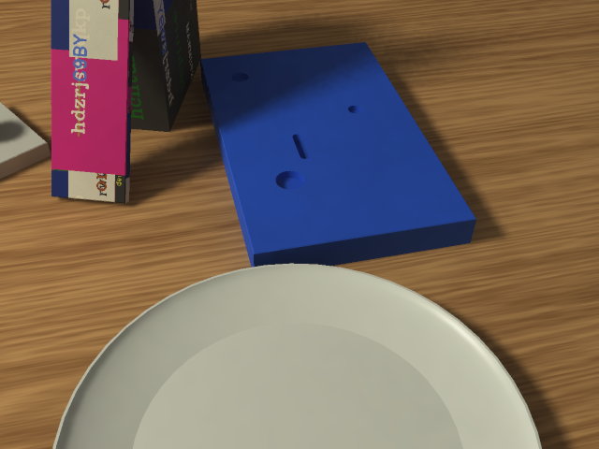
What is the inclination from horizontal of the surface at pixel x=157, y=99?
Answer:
About 90°
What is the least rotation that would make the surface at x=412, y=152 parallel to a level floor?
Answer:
About 0°
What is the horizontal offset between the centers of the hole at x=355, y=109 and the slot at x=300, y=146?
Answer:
About 2.0 inches
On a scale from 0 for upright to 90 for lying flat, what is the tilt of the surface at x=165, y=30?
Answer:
About 0°
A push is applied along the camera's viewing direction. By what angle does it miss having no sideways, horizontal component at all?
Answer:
About 47°
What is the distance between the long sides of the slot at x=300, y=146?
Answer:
About 0.2 inches
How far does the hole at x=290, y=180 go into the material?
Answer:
About 0.2 inches
